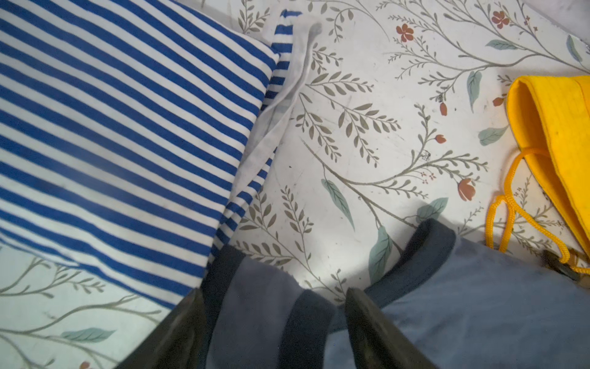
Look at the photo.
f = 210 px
If this photo were flipped top-to-bottom, on which side would the grey cloth located at (494, 311) appear, left or right? -> right
If a hand at the photo's centre retreats from the floral table cover located at (396, 151), does it go right or left? -> left
